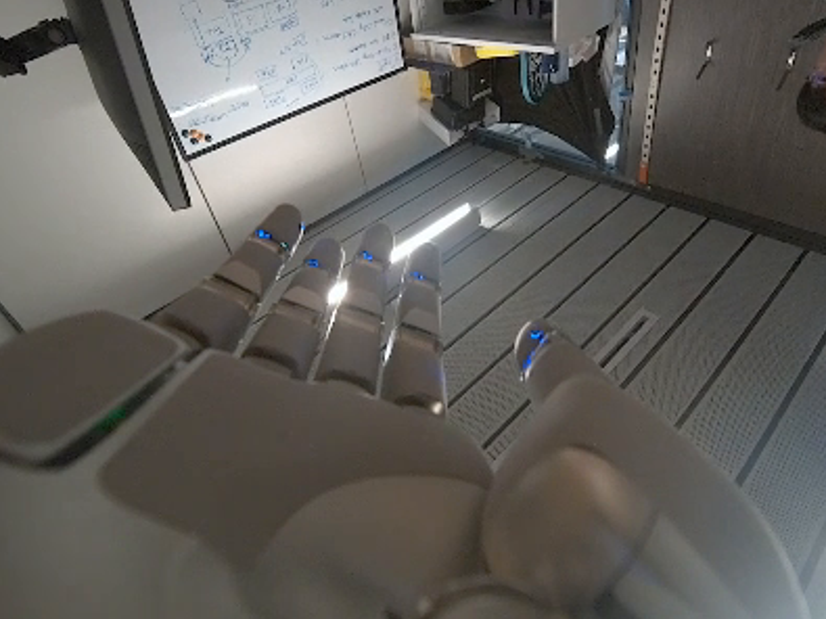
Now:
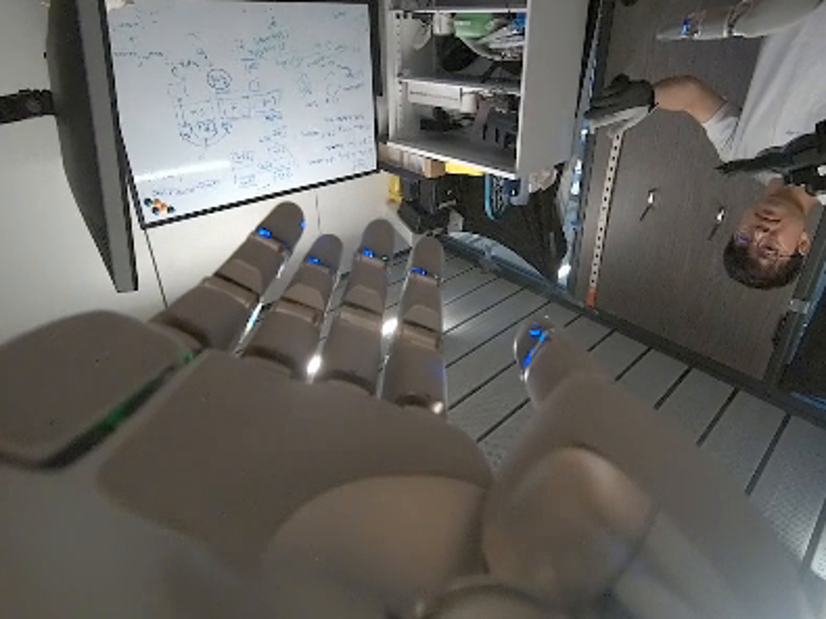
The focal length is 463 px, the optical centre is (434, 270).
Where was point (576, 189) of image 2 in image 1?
[621, 56]
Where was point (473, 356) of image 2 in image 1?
[517, 252]
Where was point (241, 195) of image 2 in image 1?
[273, 113]
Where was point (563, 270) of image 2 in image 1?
[611, 149]
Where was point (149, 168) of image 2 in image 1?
[180, 99]
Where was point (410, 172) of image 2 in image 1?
[440, 64]
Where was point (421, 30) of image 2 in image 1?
out of view
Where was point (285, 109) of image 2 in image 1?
[302, 14]
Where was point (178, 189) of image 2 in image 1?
[211, 115]
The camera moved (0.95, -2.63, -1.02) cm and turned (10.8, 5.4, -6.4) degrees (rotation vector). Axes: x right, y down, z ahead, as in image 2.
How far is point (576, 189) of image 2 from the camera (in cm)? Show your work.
In image 1: (621, 56)
Lens distortion: small, but non-square pixels can throw off triangulation
Estimated depth ≈ 241.0 cm
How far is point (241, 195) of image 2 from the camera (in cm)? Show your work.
In image 1: (273, 113)
Lens distortion: small, but non-square pixels can throw off triangulation
Estimated depth ≈ 207.9 cm
